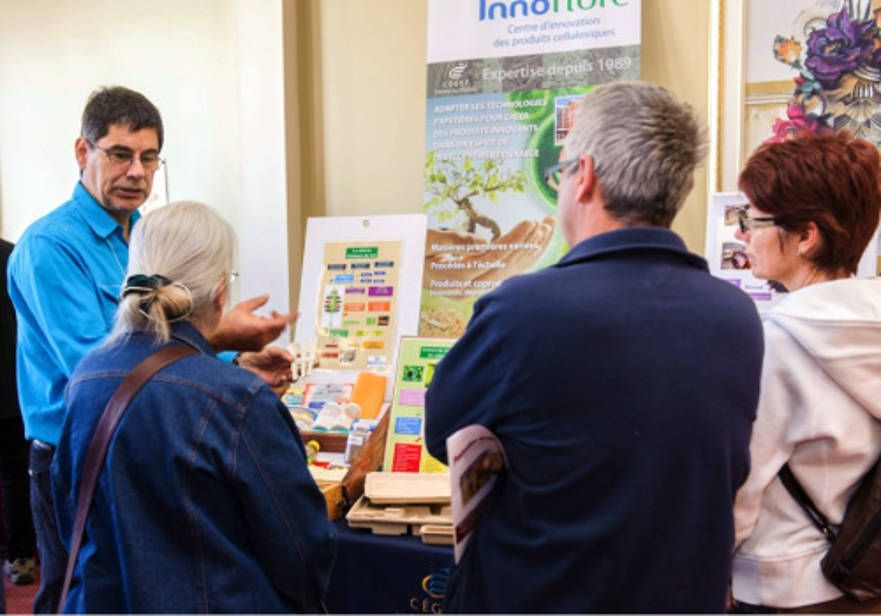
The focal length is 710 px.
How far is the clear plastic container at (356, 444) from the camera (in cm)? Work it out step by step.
Endpoints: (369, 419), (345, 464)
True size ≈ 15.8 cm
Size in pixels = √((369 − 345)² + (464 − 419)²) = 51 px
Depth = focal length × true size / size in pixels = 710 × 15.8 / 51 = 220.0 cm
